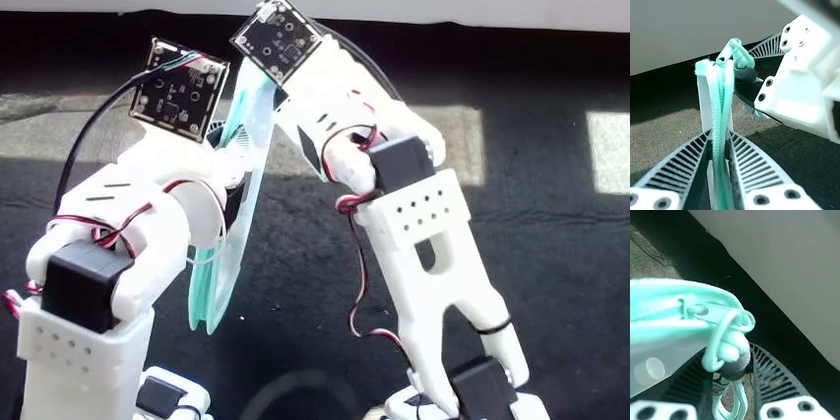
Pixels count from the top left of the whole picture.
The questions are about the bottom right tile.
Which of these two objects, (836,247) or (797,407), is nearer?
(797,407)

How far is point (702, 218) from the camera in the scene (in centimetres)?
43.4

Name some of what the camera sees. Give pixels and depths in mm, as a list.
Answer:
- slider [704,311]: 119 mm

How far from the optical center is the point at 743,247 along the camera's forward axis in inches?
16.09

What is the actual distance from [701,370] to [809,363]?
386 mm

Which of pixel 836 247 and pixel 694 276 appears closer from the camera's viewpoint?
pixel 836 247

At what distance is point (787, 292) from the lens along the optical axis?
1.316 feet

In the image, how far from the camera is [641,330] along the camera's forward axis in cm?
10.6

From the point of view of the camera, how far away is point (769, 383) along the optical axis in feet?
0.309

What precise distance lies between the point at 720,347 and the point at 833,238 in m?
0.283

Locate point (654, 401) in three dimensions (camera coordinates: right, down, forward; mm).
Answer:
(-31, 33, 78)

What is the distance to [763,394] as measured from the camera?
0.087 metres

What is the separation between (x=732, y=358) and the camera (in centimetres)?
10.8

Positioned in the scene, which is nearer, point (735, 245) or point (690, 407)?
point (690, 407)

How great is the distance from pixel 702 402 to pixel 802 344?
403 millimetres

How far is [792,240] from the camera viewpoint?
0.340 m

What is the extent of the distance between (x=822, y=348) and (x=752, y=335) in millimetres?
153

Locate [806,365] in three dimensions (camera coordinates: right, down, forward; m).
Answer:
(0.156, 0.111, 0.431)
